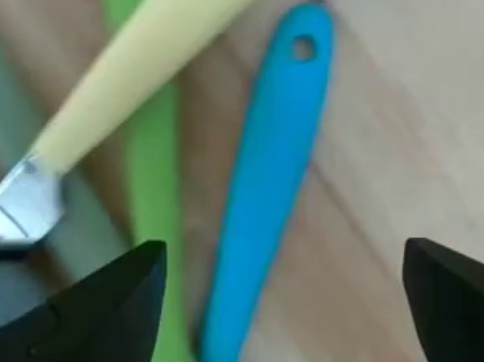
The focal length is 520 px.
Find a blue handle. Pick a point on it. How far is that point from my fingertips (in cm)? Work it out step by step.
Where the fingertips would meet: pixel (288, 257), depth ≈ 10.9 cm
Blue handle: pixel (262, 184), depth ≈ 13.3 cm
Ahead = object depth - fingertip depth = 13.3 - 10.9 = 2.4 cm
Right of the fingertips ≈ -0.4 cm
Down from the fingertips ≈ -1.5 cm
Distance = √(ahead² + right² + down²) = √(2.4² + (-0.4)² + (-1.5)²) = 2.9 cm
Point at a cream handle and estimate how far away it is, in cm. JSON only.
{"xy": [190, 10], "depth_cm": 10.0}
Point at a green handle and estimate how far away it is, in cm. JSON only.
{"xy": [146, 120], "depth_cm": 12.5}
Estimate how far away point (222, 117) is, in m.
0.135
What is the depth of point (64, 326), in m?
0.066
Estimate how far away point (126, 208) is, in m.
0.136
